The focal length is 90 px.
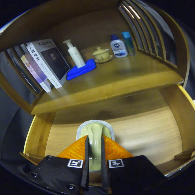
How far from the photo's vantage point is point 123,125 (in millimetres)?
232

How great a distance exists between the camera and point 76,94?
248 millimetres

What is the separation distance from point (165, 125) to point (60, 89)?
1.243 feet

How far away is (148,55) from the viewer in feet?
0.931

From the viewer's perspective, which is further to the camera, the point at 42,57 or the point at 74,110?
the point at 74,110

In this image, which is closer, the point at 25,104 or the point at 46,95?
the point at 25,104

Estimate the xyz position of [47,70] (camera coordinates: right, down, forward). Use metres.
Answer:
(-0.189, -0.120, 0.287)

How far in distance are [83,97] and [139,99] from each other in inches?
7.32

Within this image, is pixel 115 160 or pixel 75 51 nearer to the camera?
pixel 115 160

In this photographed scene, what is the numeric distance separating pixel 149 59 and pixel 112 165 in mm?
349

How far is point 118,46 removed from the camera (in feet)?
1.004

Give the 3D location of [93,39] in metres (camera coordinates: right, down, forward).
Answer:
(-0.019, -0.341, 0.362)

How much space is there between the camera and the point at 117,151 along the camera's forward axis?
85 mm

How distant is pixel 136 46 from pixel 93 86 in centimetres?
35.3

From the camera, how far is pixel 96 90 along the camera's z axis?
0.223 meters

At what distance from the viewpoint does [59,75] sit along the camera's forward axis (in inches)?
13.29

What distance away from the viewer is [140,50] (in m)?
0.336
